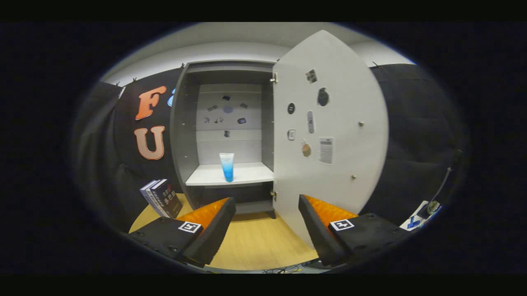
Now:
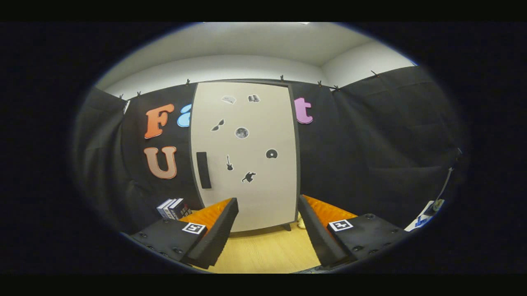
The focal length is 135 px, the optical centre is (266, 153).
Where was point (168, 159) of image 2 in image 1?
[156, 139]
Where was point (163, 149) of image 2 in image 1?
[152, 129]
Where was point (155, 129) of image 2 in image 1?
[146, 110]
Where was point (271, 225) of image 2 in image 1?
[251, 209]
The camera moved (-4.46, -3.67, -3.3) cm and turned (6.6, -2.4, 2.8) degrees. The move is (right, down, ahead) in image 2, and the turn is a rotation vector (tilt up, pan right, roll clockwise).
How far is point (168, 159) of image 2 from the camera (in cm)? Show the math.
Match in image 1: (156, 139)
Lens distortion: too large to triangulate
Depth ≈ 86.1 cm
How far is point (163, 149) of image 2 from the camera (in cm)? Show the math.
Match in image 1: (152, 129)
Lens distortion: too large to triangulate
Depth ≈ 84.5 cm
